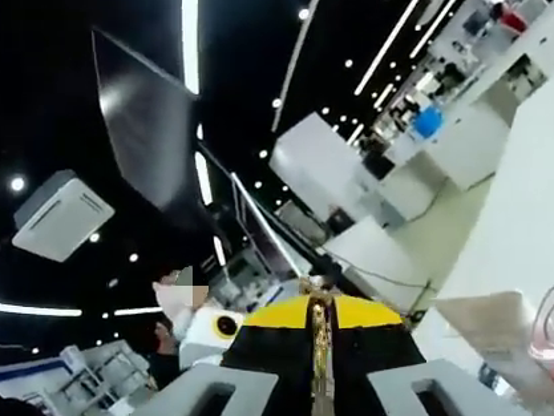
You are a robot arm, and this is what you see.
The range from the camera to the spot at pixel (485, 138) is 2.02 m.
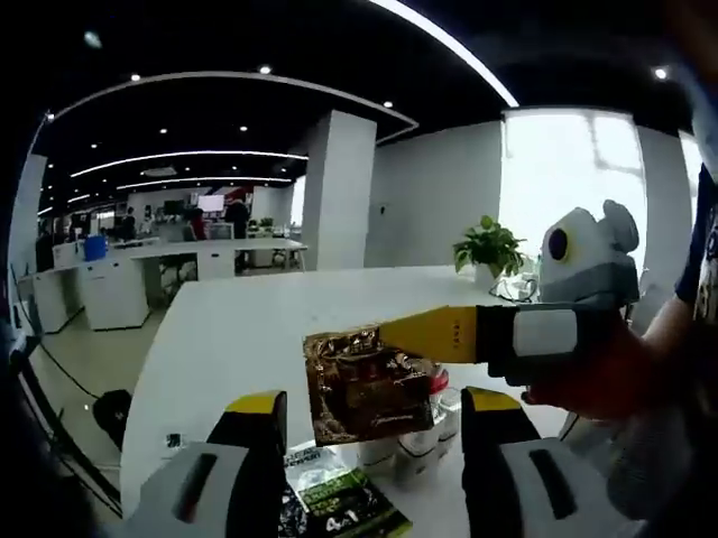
The range from the camera to the white desk near (247, 336) is 0.48 m.
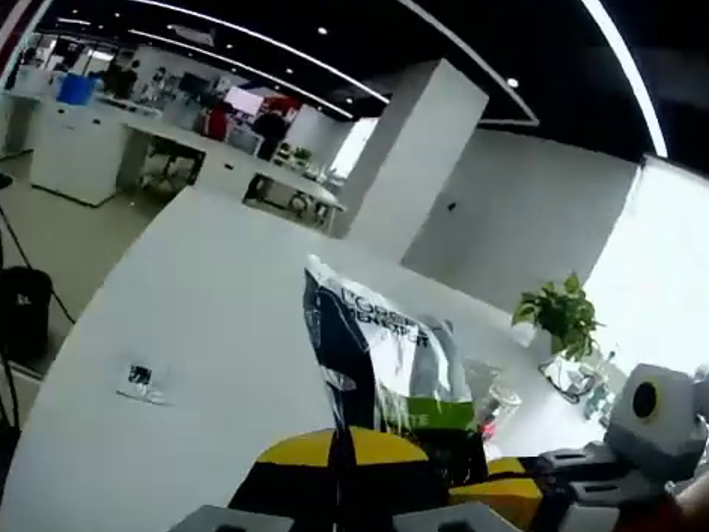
The range from the camera to the small tag near (142, 380) is 0.25 m.
